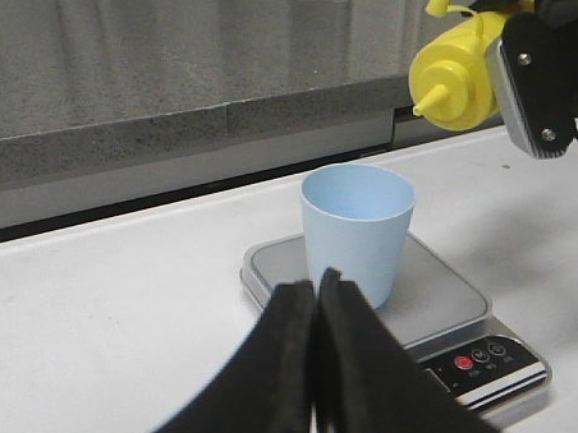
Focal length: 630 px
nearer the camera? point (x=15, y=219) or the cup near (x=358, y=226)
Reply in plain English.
Point (x=15, y=219) and the cup near (x=358, y=226) differ in depth, and the closer of them is the cup near (x=358, y=226).
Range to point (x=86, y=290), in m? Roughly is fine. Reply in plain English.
Measured from the camera, point (x=86, y=290) is 0.51 m away.
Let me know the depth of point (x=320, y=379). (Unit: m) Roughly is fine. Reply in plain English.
From the lens, point (x=320, y=379) is about 0.11 m away.
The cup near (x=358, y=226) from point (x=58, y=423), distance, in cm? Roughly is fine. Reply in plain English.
A string stretched from the cup near (x=358, y=226) to point (x=58, y=423) would measure 22 cm.
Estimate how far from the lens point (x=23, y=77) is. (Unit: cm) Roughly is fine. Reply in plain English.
In this image, the depth of point (x=23, y=77) is roughly 65 cm.
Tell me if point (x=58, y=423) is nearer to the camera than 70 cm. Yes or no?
yes
